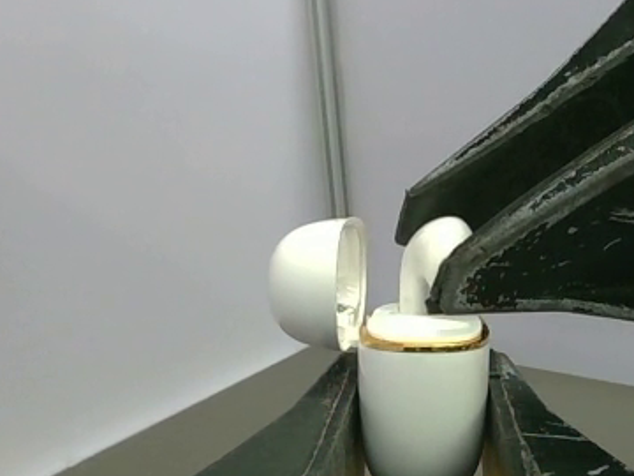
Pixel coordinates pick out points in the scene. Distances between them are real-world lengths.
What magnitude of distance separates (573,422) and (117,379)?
530mm

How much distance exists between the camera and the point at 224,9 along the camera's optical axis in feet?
3.04

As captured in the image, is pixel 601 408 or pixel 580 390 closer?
pixel 601 408

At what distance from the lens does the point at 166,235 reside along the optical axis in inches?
34.83

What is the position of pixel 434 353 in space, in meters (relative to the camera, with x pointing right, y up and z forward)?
(0.018, -0.018, 0.106)

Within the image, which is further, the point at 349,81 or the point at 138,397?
the point at 349,81

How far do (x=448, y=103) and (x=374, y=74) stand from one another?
0.422 ft

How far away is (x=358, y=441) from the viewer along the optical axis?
0.396 ft

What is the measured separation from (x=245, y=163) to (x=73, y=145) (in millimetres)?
243

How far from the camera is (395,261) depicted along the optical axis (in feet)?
3.46

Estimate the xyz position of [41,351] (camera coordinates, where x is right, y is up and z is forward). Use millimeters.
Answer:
(-291, -123, 775)

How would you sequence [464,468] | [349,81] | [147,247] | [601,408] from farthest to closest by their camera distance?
1. [349,81]
2. [147,247]
3. [601,408]
4. [464,468]

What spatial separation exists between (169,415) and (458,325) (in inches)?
33.13

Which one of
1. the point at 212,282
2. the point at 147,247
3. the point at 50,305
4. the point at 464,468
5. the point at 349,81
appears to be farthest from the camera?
the point at 349,81

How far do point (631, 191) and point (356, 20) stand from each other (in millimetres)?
925

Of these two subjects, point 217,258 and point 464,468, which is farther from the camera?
point 217,258

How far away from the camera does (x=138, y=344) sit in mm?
862

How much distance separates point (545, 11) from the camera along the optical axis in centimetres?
81.3

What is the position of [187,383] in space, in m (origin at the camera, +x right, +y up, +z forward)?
(-0.166, -0.190, 0.918)

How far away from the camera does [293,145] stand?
103.3 centimetres

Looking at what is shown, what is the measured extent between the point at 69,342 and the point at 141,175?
209 millimetres

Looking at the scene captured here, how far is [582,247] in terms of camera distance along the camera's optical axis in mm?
134

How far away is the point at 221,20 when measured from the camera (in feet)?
3.03
